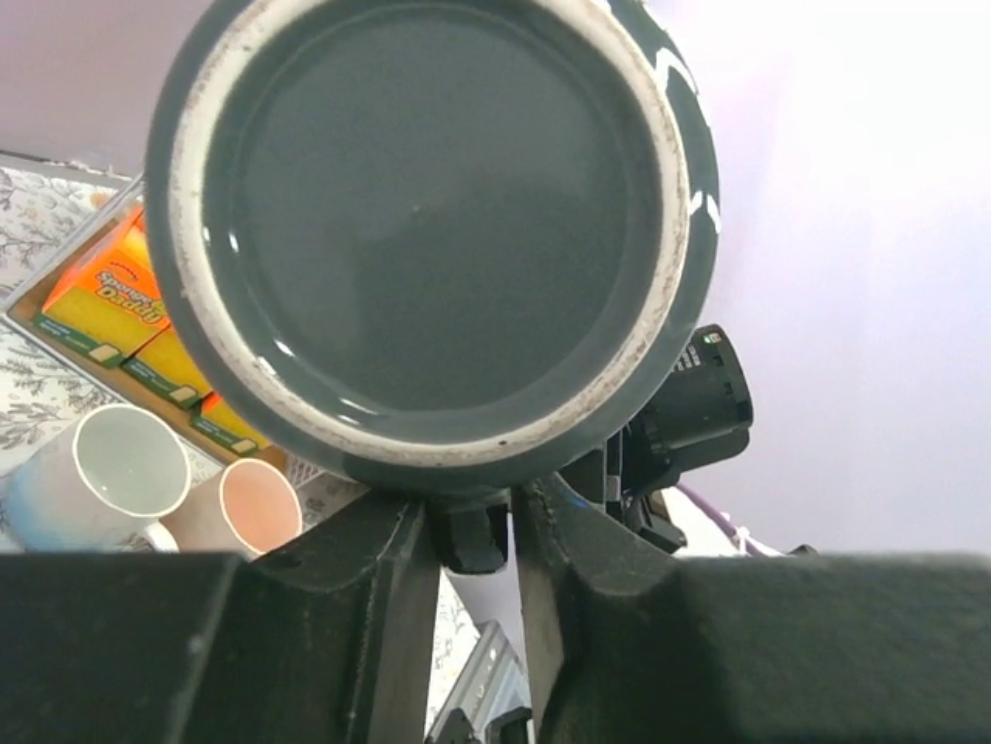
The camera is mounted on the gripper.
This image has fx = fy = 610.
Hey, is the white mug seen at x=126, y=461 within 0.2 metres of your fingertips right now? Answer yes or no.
no
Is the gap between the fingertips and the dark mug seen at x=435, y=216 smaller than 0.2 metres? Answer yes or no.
yes
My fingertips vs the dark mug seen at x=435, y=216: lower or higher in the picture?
lower
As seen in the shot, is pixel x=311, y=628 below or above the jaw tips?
below
